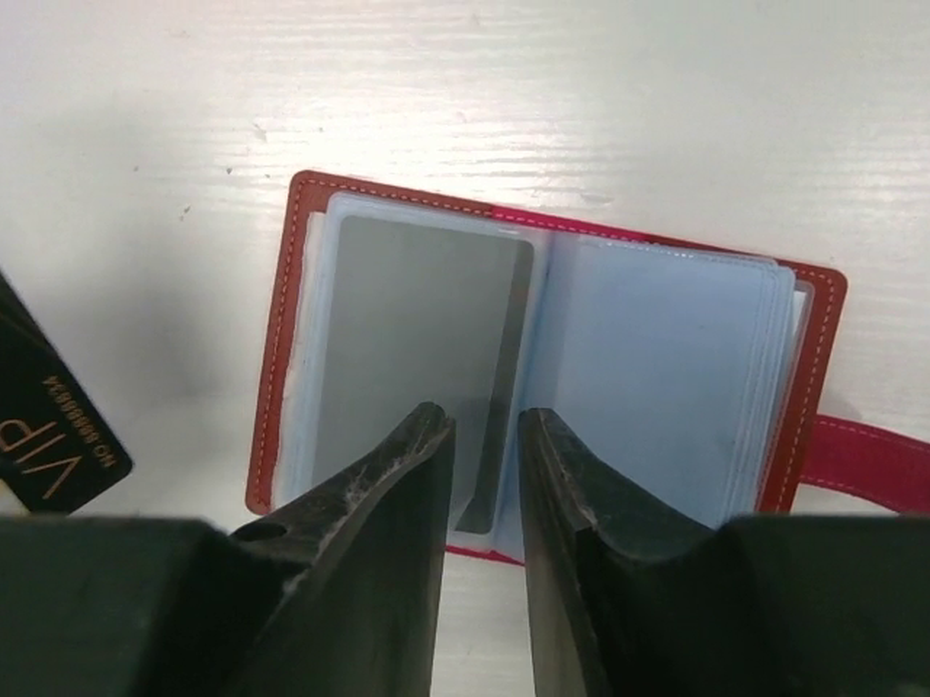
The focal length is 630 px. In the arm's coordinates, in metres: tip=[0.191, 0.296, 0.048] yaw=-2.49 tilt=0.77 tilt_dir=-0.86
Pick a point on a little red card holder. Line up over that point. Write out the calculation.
Little red card holder: at (493, 311)
Spot straight below the gripper: (491, 400)
Gap right in the image ≈ 0.000 m
Gap up in the image ≈ 0.025 m
Image right, in the arm's axes = (cos(yaw), sin(yaw)) = (cos(-2.49), sin(-2.49)) = (-0.795, -0.606)
Image up, in the arm's axes = (-sin(yaw), cos(yaw)) = (0.606, -0.795)
Move = gap right * image right + gap up * image up = 0.000 * (-0.795, -0.606) + 0.025 * (0.606, -0.795) = (0.015, -0.020) m
Target = tip + move = (0.191, 0.296) + (0.015, -0.020) = (0.206, 0.276) m
Length of the move = sqrt(0.015^2 + (-0.020)^2) = 0.025 m
Already lined up (within 0.02 m)? 0.025 >= 0.02, so no
